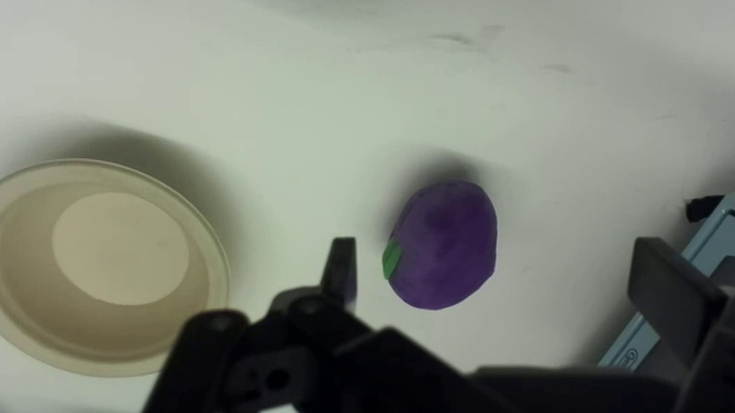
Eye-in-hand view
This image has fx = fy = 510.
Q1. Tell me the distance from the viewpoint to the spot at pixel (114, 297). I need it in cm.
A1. 37.0 centimetres from the camera.

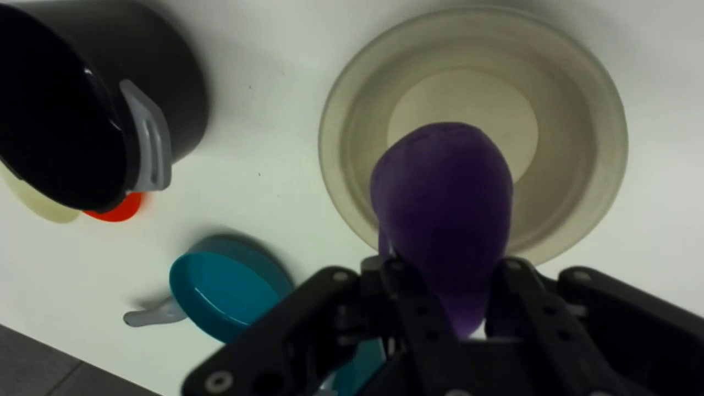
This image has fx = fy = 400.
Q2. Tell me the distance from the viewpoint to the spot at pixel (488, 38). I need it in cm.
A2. 18.6 centimetres from the camera.

